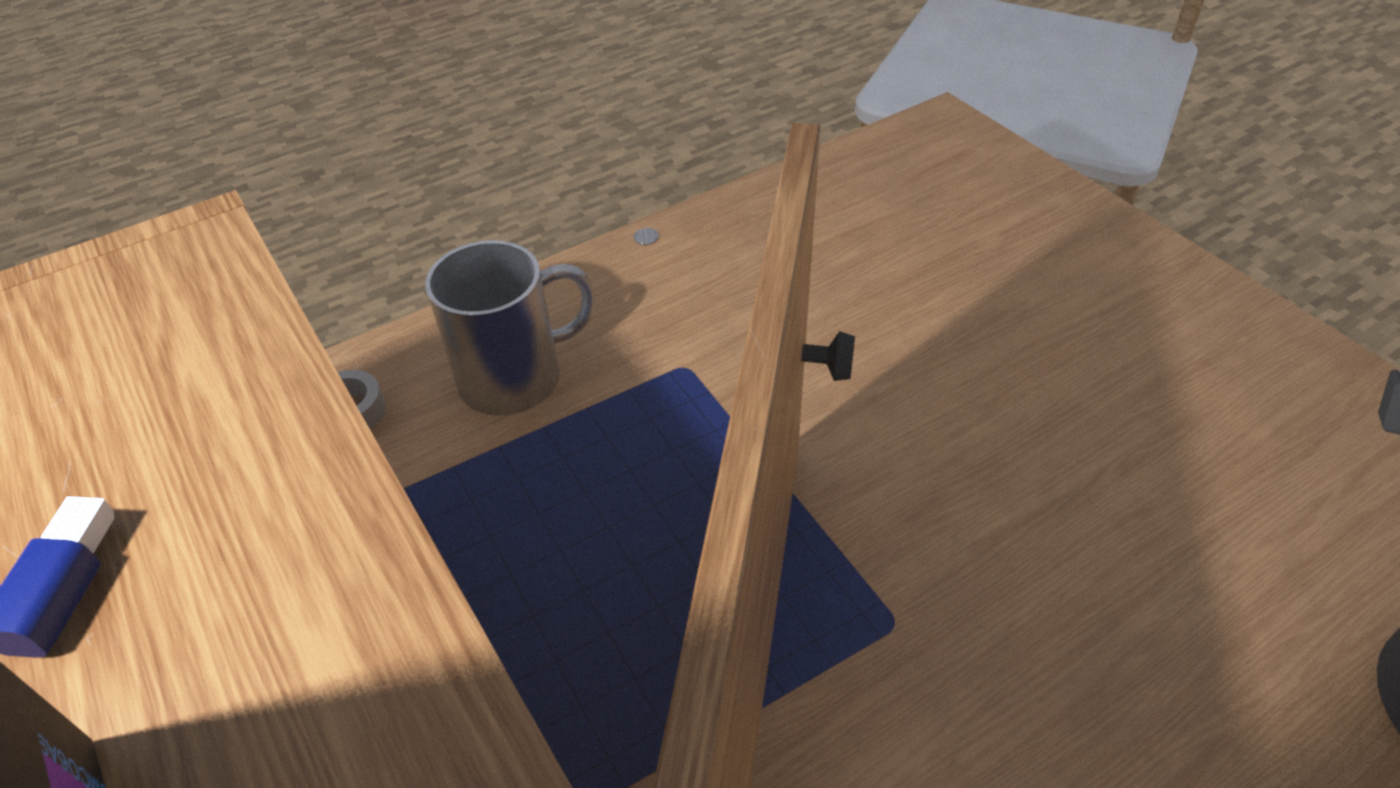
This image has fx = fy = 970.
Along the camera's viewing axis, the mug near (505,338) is 0.64 meters out.
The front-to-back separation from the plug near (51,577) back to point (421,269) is 1.65 meters.
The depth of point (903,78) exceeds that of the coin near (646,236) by 0.68 meters.
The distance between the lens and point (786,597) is 0.58 meters.
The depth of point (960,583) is 0.58 meters.
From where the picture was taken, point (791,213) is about 0.42 meters away.
